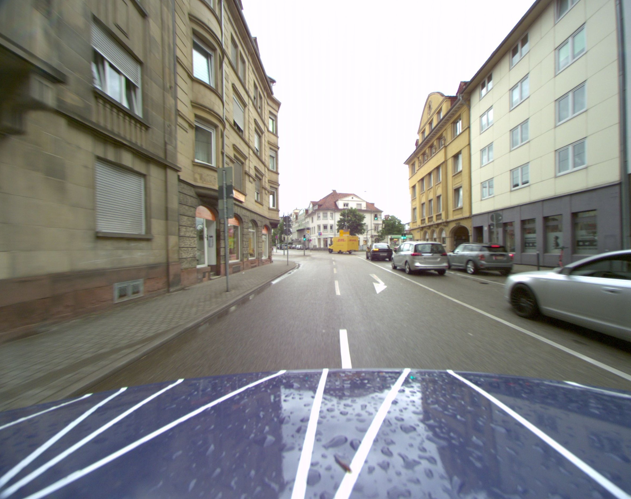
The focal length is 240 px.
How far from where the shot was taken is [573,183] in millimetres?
10989

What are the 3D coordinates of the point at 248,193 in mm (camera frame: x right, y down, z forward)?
(-4155, -3519, 15379)

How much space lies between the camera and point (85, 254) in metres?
5.43

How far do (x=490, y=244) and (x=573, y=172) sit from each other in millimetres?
7204

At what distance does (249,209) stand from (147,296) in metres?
9.04

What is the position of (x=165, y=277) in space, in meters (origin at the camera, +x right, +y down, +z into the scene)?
(-4.66, 0.86, 7.77)

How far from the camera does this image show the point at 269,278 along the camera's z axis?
39.9 feet

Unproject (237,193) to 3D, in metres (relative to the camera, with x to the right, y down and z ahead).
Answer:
(-4.32, -3.14, 13.78)

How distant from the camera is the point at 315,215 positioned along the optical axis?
236 ft

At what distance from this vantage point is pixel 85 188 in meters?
5.46

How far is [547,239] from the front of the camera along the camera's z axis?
12.6 meters

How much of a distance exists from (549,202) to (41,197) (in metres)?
19.0

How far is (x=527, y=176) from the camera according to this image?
14154mm

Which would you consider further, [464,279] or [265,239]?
[265,239]

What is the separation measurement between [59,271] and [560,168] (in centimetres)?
1931

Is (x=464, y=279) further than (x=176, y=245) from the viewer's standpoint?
Yes

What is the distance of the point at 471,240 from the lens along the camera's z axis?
1977 centimetres

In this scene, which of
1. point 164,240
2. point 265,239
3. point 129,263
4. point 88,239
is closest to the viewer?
point 88,239

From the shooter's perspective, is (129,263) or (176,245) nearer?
(129,263)

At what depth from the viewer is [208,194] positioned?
9778 mm

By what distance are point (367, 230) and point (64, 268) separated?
222 feet

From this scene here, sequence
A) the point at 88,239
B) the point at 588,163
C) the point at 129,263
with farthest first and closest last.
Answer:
the point at 588,163
the point at 129,263
the point at 88,239

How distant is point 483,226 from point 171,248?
803 inches
